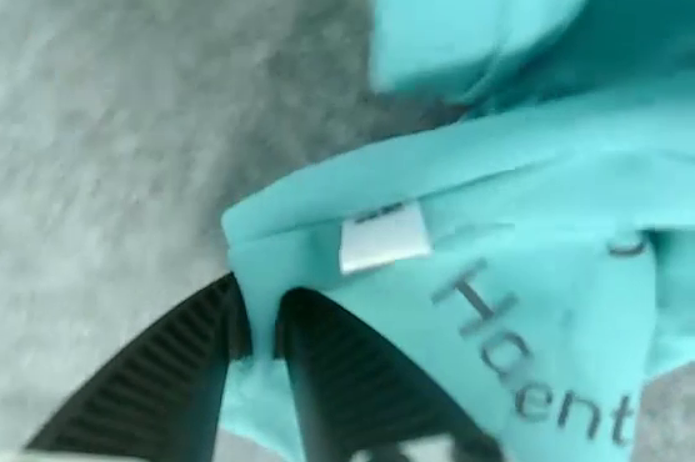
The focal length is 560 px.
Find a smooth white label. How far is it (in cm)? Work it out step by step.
Pixel: (384, 240)
Opposite edges: (339, 247), (426, 227)
Size in pixels = sqrt((426 - 339)^2 + (247 - 227)^2) = 89 px
True size: about 2.0 cm
Distance = focal length * true size / size in pixels = 560 * 2.0 / 89 = 12.6 cm
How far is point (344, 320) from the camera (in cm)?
11.9
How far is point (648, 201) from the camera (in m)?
0.131
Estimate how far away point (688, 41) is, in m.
0.131
